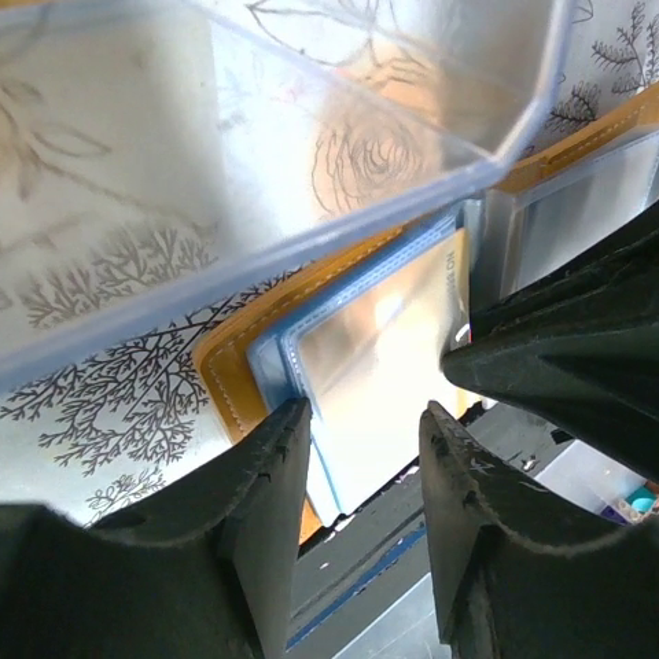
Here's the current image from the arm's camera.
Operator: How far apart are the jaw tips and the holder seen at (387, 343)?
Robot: 0.8 inches in a straight line.
